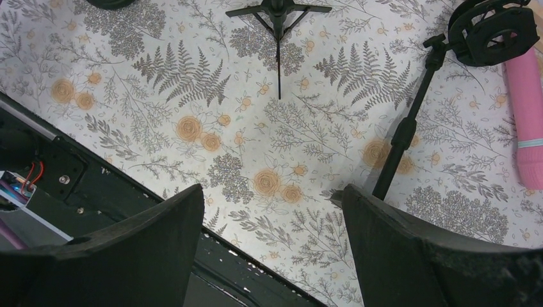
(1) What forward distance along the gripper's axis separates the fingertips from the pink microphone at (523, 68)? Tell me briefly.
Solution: Still 259 mm.
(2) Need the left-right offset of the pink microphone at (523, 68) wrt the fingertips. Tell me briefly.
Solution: Just about 349 mm right.
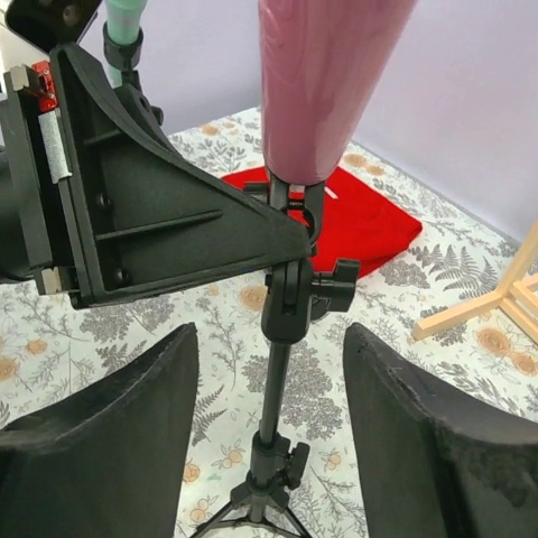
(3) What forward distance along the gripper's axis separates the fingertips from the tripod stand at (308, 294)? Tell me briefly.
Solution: Still 38 mm.
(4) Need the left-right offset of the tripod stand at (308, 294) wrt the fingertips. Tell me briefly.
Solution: Just about 15 mm right.
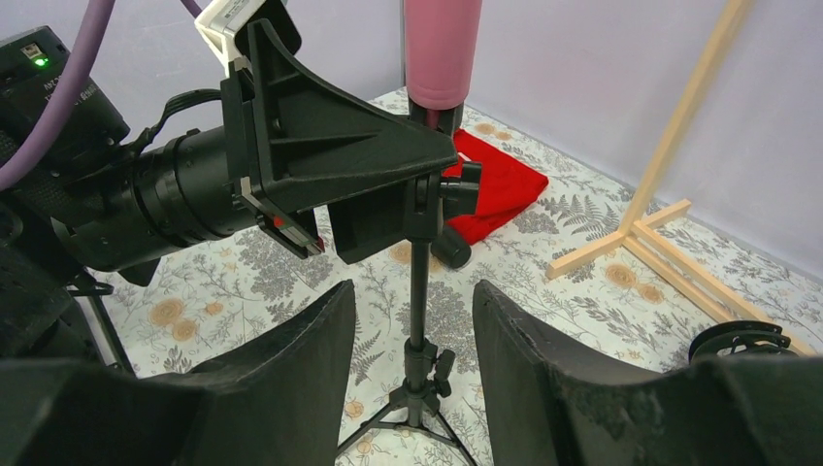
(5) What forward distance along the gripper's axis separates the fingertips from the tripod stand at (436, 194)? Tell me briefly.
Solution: Still 54 mm.
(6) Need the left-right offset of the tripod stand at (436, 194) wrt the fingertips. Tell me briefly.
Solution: Just about 10 mm right.
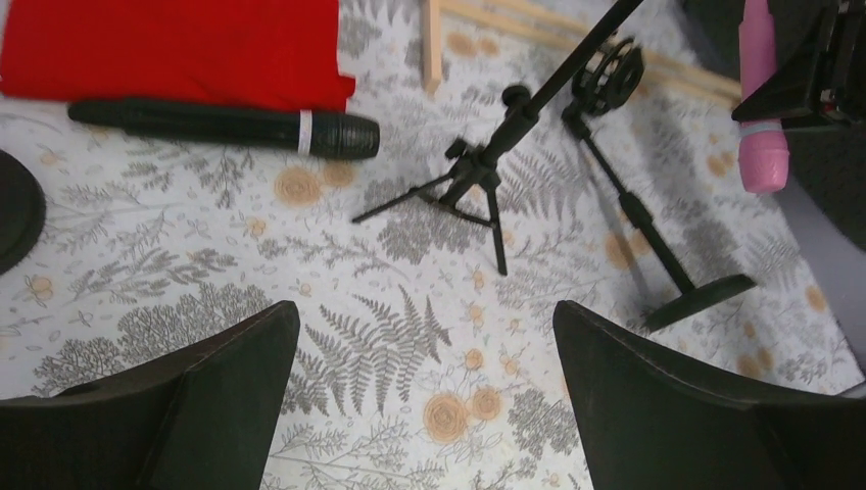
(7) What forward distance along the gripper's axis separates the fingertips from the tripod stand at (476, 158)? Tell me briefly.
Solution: Still 202 mm.
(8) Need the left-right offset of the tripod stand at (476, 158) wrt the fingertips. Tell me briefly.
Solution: Just about 35 mm right.
